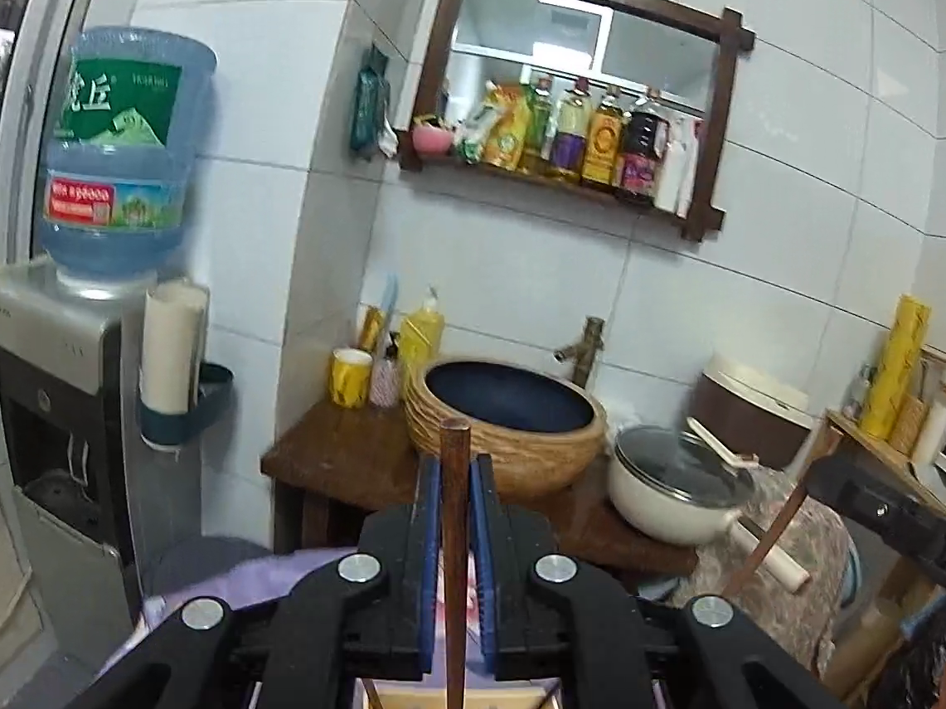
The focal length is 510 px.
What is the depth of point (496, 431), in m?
0.796
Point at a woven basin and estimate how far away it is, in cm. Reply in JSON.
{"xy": [546, 449], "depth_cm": 80.2}
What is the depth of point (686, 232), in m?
1.054
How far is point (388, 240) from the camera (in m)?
1.193
